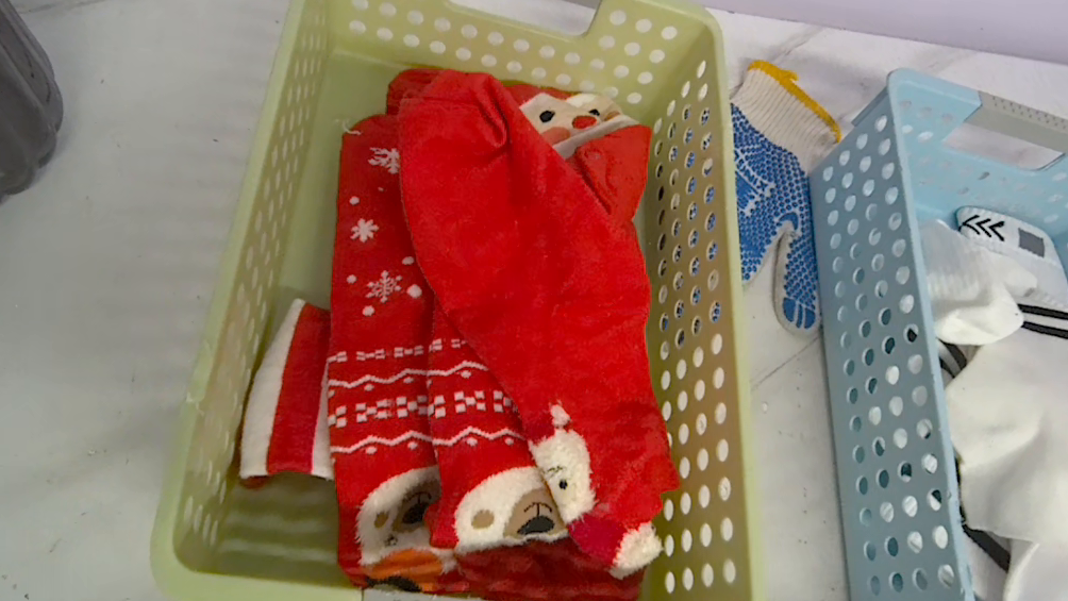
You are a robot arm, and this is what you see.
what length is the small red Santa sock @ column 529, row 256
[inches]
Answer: 7.3 inches
